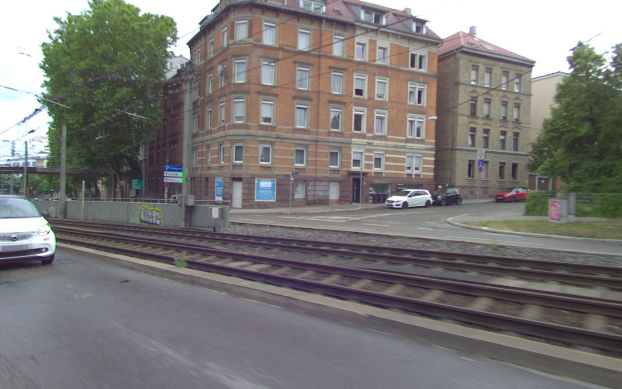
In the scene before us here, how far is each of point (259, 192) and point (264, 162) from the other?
2.70m

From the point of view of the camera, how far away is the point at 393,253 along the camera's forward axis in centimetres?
1071

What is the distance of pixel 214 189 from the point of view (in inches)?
1385

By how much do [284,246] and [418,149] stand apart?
3196 cm

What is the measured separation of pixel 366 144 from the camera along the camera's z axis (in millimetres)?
37281

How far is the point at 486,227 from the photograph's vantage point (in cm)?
1975

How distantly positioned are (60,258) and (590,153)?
28020 millimetres

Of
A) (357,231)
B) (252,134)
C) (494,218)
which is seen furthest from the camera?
(252,134)

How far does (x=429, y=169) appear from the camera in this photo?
4100 cm

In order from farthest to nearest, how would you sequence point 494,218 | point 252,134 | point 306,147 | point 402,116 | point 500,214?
1. point 402,116
2. point 306,147
3. point 252,134
4. point 500,214
5. point 494,218

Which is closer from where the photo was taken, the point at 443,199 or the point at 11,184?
the point at 443,199

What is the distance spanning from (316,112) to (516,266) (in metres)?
28.1

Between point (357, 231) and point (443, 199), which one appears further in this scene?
point (443, 199)

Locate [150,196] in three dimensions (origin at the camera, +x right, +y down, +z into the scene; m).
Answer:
(-23.95, 0.23, 56.79)

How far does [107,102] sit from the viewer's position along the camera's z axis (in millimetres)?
39760

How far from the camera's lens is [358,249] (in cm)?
1133

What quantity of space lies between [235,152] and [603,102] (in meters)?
25.9

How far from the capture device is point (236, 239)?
568 inches

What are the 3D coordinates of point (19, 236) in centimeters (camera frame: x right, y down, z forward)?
(-678, 95, 870)

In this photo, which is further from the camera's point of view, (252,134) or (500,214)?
(252,134)

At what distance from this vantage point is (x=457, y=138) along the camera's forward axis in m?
42.3

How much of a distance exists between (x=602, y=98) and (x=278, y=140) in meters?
22.2

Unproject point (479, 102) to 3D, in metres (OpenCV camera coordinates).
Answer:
(18.20, -9.78, 43.48)
